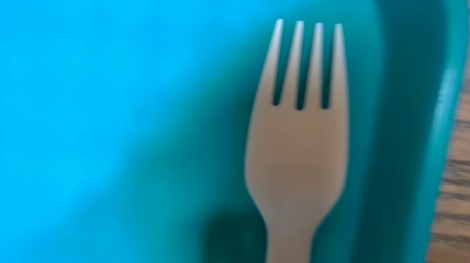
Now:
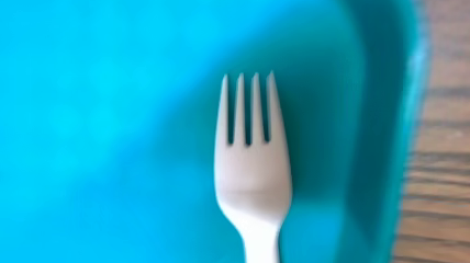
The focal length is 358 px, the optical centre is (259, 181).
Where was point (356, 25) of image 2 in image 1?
out of view
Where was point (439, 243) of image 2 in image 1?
out of view
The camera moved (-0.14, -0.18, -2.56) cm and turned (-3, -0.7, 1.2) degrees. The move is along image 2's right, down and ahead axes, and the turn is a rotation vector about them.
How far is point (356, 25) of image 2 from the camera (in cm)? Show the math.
In image 1: out of view, so can't triangulate
Depth ≈ 11.2 cm
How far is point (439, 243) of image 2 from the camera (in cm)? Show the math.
In image 1: out of view, so can't triangulate
Depth ≈ 12.6 cm
